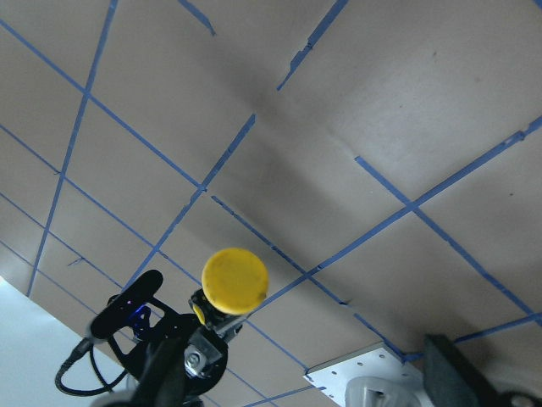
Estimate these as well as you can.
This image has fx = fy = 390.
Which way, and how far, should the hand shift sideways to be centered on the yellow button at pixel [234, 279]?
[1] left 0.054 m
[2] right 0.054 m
1
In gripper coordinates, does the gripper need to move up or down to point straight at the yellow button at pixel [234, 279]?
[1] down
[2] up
1
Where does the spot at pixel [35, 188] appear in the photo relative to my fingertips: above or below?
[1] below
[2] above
2
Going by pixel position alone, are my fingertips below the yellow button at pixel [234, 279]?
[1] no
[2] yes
2
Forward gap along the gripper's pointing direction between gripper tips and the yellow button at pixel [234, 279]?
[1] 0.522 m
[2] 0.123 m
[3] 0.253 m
3
